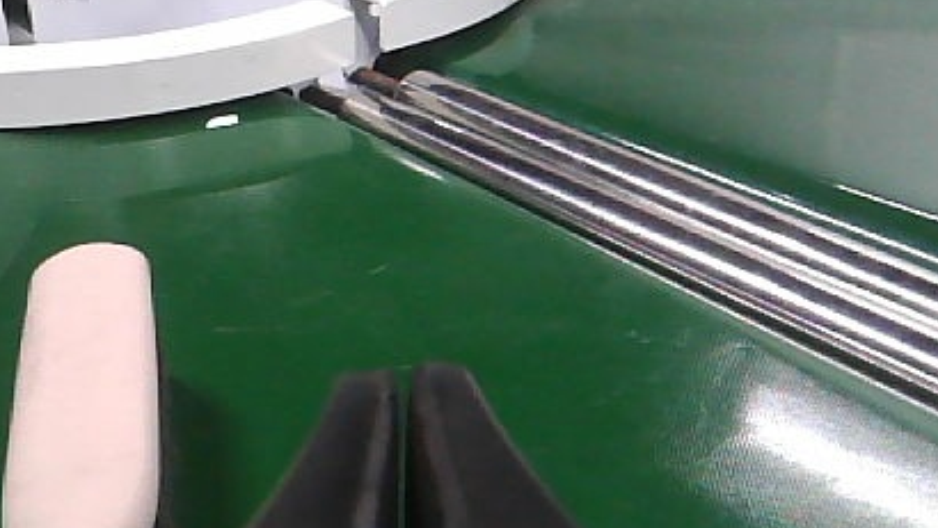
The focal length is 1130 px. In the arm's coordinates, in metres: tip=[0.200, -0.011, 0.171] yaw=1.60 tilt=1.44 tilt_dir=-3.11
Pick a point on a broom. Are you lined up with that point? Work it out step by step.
Broom: at (85, 437)
Spot straight below the gripper: below the picture
Gap right in the picture ≈ -0.076 m
Gap up in the picture ≈ 0.126 m
Picture right, in the arm's axes = (cos(yaw), sin(yaw)) = (cos(1.60), sin(1.60)) = (-0.029, 1.000)
Picture up, in the arm's axes = (-sin(yaw), cos(yaw)) = (-1.000, -0.029)
Move = gap right · picture right + gap up · picture up = -0.076 · (-0.029, 1.000) + 0.126 · (-1.000, -0.029) = (-0.124, -0.080) m
Goal = tip + move = (0.200, -0.011) + (-0.124, -0.080) = (0.076, -0.091) m
Length of the move = √((-0.124)² + (-0.080)²) = 0.148 m
Lined up (within 0.02 m)? 0.148 ≥ 0.02, so no
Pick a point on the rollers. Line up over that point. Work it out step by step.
Rollers: at (692, 232)
Spot straight below the gripper: below the picture
Gap right in the picture ≈ 0.133 m
Gap up in the picture ≈ 0.329 m
Picture right, in the arm's axes = (cos(yaw), sin(yaw)) = (cos(1.60), sin(1.60)) = (-0.029, 1.000)
Picture up, in the arm's axes = (-sin(yaw), cos(yaw)) = (-1.000, -0.029)
Move = gap right · picture right + gap up · picture up = 0.133 · (-0.029, 1.000) + 0.329 · (-1.000, -0.029) = (-0.333, 0.123) m
Goal = tip + move = (0.200, -0.011) + (-0.333, 0.123) = (-0.133, 0.112) m
Length of the move = √((-0.333)² + 0.123²) = 0.355 m
Lined up already (within 0.02 m)? 0.355 ≥ 0.02, so no
